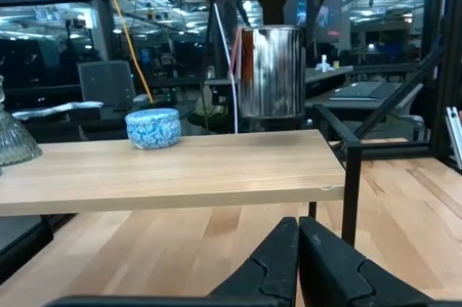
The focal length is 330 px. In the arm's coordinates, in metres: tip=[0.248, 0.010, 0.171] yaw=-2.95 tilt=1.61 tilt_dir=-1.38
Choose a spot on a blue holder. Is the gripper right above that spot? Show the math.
Blue holder: at (155, 128)
Spot straight below the gripper: below the picture
Error right in the picture ≈ -0.137 m
Error up in the picture ≈ 0.275 m
Picture right, in the arm's axes = (cos(yaw), sin(yaw)) = (cos(-2.95), sin(-2.95)) = (-0.982, -0.190)
Picture up, in the arm's axes = (-sin(yaw), cos(yaw)) = (0.190, -0.982)
Move = error right * picture right + error up * picture up = -0.137 * (-0.982, -0.190) + 0.275 * (0.190, -0.982) = (0.187, -0.244) m
Target = tip + move = (0.248, 0.010) + (0.187, -0.244) = (0.435, -0.234) m
Distance to move = sqrt(0.187^2 + (-0.244)^2) = 0.307 m
Lined up (within 0.02 m)? 0.307 >= 0.02, so no
